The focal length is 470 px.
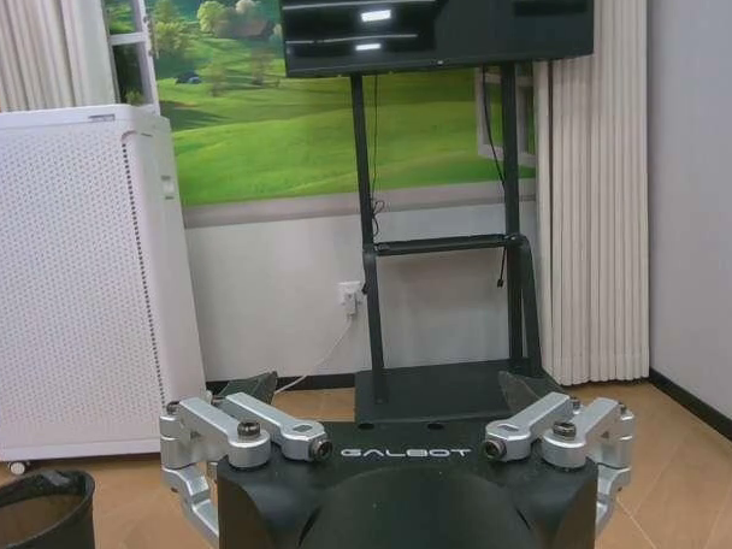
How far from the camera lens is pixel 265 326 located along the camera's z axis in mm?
1884

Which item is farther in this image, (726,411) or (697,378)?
(697,378)

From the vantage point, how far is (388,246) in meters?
1.63

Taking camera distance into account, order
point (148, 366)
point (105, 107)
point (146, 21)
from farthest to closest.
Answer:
point (146, 21)
point (148, 366)
point (105, 107)

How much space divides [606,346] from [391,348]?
31.11 inches

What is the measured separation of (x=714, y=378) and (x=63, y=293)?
6.334 ft

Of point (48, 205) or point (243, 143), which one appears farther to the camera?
point (243, 143)

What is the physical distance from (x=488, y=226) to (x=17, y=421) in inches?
66.09

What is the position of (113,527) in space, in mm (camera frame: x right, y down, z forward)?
(-638, 642, 1187)

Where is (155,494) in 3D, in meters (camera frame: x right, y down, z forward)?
(-0.582, 0.610, 1.301)

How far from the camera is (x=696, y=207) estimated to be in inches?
56.02

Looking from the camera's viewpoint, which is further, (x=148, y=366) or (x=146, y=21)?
(x=146, y=21)

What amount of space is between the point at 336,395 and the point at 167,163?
3.411 ft

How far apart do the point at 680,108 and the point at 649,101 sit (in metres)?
0.16

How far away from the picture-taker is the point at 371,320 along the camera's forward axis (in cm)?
156.7

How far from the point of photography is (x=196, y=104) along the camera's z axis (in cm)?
172.9

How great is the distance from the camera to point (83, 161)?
49.68 inches

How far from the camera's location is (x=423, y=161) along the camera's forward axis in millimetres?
1750

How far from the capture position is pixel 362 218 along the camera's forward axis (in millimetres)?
1658

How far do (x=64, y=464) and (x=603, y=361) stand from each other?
1855 mm

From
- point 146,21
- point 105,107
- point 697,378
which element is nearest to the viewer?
point 105,107

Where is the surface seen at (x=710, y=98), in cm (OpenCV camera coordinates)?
(97.5, -49.9, 132.1)

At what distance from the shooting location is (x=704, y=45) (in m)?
1.33
